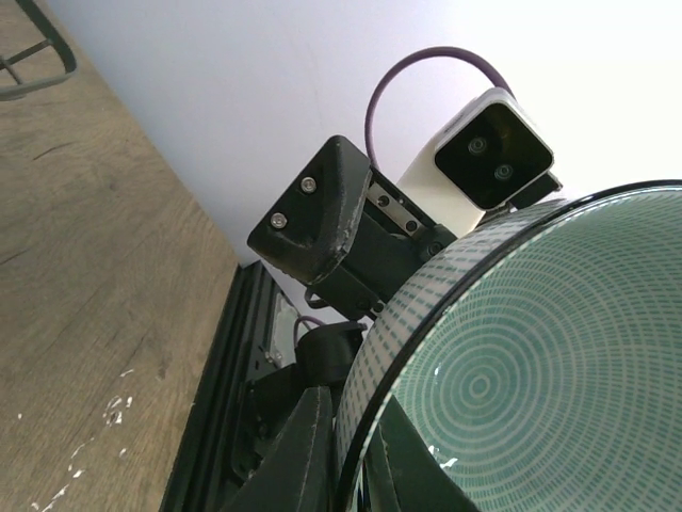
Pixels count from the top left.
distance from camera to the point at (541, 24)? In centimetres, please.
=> 58.3 cm or so.
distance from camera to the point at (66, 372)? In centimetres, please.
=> 29.1 cm or so.
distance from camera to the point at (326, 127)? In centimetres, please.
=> 65.1 cm or so.
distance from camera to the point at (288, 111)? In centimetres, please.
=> 63.6 cm or so.
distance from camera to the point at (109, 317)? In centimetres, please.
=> 35.5 cm or so.
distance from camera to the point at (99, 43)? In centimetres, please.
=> 57.5 cm or so.
